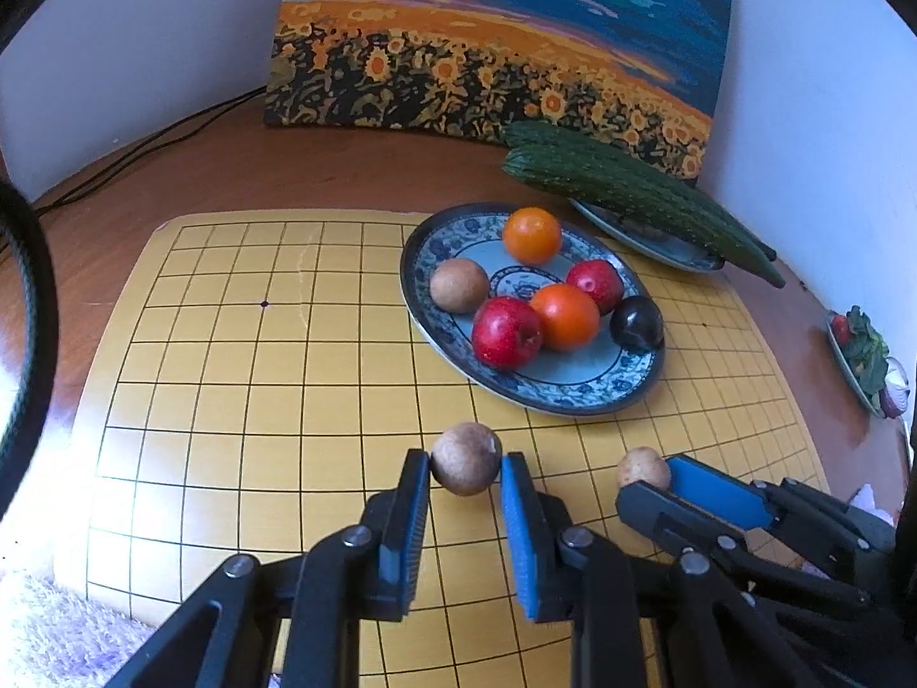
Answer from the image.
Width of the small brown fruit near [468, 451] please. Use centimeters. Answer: 2.2 cm.
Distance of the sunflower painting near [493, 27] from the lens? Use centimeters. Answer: 26.2 cm.
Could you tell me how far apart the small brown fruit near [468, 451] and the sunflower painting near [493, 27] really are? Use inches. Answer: 14.6 in.
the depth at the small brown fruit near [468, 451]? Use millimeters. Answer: 115 mm.
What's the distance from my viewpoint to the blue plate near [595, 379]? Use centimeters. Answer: 18.2 cm.
